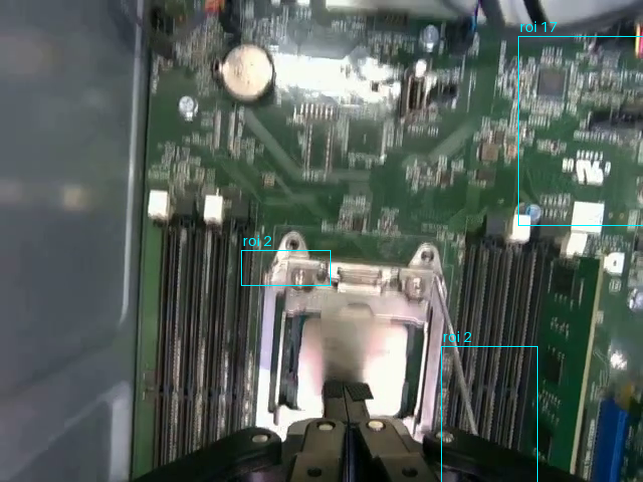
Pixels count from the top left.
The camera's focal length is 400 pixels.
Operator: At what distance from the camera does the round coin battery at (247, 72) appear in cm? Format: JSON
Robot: {"answer_cm": 15.6}
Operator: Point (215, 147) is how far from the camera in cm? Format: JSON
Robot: {"answer_cm": 16.4}
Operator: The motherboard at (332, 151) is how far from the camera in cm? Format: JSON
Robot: {"answer_cm": 16.5}
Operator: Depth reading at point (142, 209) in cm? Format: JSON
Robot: {"answer_cm": 16.5}
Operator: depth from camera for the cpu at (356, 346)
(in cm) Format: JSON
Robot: {"answer_cm": 16.3}
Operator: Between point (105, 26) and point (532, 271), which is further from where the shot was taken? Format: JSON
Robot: {"answer": "point (532, 271)"}
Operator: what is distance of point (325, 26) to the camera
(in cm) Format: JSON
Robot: {"answer_cm": 16.1}
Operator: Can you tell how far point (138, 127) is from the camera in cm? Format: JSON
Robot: {"answer_cm": 15.9}
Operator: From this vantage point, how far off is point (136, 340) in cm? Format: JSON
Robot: {"answer_cm": 17.0}
